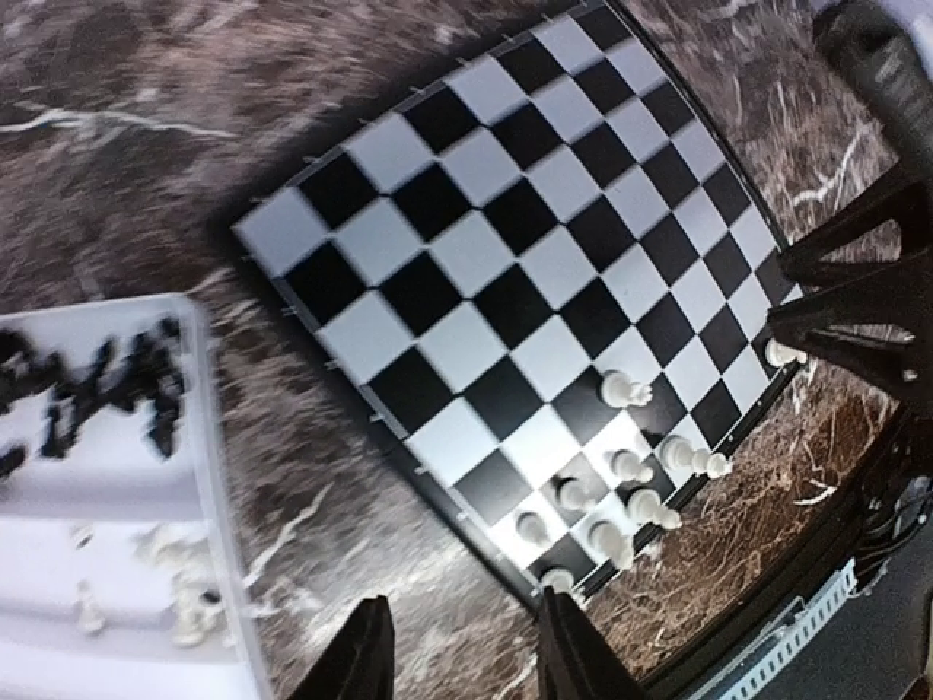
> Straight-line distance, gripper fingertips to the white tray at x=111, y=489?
roughly 22.2 cm
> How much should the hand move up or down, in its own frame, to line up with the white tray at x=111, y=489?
down 6.7 cm
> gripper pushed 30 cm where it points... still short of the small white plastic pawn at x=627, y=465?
no
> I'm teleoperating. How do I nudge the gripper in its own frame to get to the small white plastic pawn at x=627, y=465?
right 8.7 cm; down 6.7 cm; forward 13.8 cm
